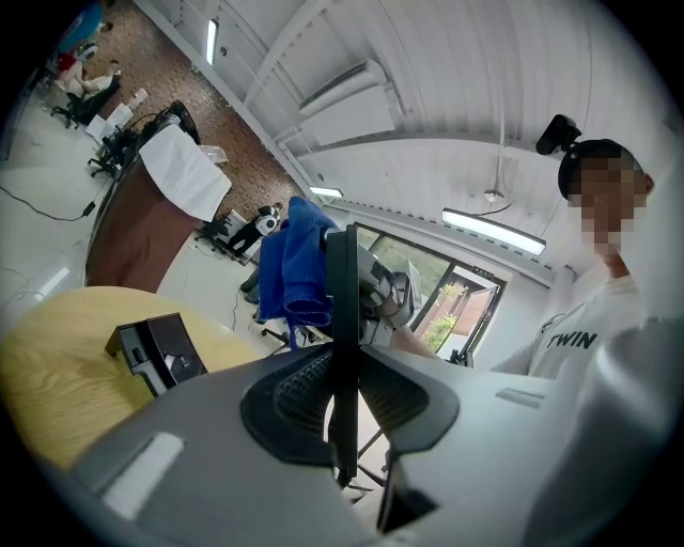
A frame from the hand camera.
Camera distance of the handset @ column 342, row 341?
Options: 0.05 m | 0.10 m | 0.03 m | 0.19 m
0.10 m
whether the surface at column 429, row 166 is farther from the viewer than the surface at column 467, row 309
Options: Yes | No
No
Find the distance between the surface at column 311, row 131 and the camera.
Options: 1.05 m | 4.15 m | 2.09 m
2.09 m
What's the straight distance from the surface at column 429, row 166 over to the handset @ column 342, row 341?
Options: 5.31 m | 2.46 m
2.46 m
